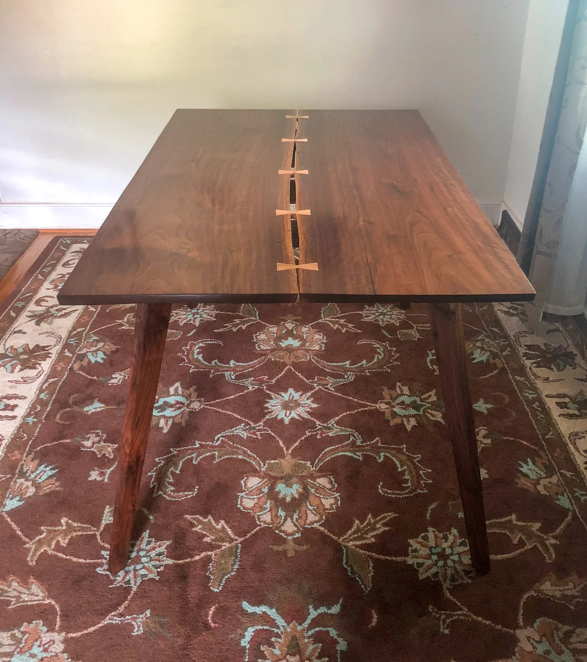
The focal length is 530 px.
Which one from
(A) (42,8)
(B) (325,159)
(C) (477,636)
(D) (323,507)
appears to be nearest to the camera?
(C) (477,636)

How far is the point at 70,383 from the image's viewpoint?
165cm

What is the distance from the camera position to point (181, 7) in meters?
2.11

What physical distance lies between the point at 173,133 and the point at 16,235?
4.13 feet

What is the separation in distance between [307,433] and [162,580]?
0.53m

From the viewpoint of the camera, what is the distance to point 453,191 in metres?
1.29

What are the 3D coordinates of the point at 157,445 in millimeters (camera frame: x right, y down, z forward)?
(-368, 310, 1425)

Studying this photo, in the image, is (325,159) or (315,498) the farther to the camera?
(325,159)

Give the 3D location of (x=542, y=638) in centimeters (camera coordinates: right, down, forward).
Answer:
(47, 58, 99)

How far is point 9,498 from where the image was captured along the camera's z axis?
1.28m

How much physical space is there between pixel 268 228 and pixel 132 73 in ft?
5.08

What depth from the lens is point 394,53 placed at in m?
2.18

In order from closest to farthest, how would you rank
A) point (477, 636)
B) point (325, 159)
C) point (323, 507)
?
point (477, 636) → point (323, 507) → point (325, 159)

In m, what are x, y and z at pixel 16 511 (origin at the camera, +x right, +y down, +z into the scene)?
(-0.66, 0.43, 1.25)

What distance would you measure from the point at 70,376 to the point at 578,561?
1468 mm

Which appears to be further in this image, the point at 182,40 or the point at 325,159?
the point at 182,40

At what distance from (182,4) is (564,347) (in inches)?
76.6

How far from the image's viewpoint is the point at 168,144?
1.62 m

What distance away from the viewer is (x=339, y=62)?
2.21m

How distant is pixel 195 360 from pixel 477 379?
90 centimetres

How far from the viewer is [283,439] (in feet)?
4.71

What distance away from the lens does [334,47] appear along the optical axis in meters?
2.17

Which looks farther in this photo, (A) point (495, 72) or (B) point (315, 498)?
(A) point (495, 72)
